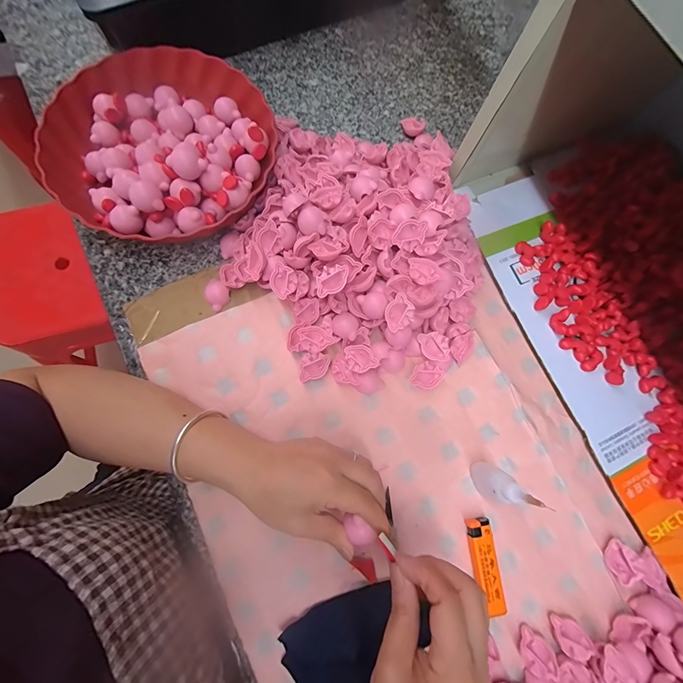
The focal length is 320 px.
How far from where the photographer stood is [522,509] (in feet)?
1.056

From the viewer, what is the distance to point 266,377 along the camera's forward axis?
33.1cm

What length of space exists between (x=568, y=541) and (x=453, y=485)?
5.00 inches

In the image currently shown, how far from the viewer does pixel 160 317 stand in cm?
34.0

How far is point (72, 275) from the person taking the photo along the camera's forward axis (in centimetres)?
61.6

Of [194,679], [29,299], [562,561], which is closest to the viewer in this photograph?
[194,679]

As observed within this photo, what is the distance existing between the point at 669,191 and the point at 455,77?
310 millimetres

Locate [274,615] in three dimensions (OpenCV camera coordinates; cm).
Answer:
(-6.1, 25.1, 29.0)

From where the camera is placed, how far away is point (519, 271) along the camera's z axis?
1.208 ft

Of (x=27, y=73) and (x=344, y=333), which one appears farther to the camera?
(x=27, y=73)

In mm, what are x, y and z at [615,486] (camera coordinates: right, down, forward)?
(282, 149, 325)

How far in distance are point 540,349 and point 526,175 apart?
0.223 metres

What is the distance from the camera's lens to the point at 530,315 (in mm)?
360

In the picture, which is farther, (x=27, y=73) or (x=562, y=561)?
(x=27, y=73)

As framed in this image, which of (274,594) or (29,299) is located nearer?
(274,594)

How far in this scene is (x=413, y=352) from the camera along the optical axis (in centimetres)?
34.8

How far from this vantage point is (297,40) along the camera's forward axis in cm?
43.8

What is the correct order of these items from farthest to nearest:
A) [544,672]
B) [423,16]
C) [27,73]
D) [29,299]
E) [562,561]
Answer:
[29,299]
[423,16]
[27,73]
[562,561]
[544,672]

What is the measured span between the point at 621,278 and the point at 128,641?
534mm

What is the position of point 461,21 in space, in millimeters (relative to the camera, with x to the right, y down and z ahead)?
(178, -473, 470)

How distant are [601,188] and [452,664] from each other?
1.659 feet

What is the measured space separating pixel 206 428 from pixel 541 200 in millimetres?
452

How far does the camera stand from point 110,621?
19.1 centimetres
